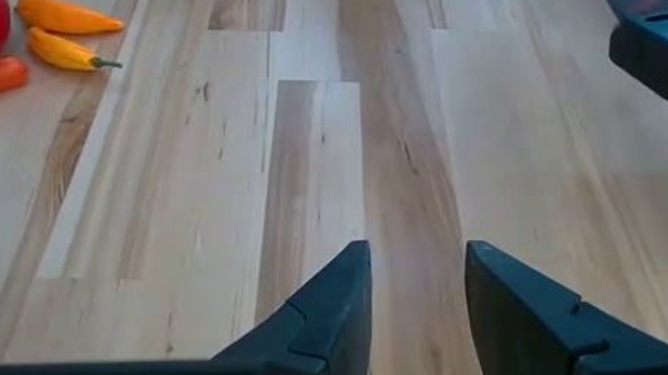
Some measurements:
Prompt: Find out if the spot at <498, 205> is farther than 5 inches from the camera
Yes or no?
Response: Yes.

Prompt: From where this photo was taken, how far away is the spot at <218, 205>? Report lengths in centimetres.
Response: 22.0 centimetres.

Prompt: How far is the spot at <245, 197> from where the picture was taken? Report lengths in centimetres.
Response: 22.3 centimetres.

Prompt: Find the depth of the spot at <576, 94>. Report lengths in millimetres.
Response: 262 millimetres.

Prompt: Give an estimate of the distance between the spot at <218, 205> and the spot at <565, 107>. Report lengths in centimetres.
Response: 19.0 centimetres.

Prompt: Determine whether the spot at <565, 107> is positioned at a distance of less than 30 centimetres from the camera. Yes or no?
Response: Yes.

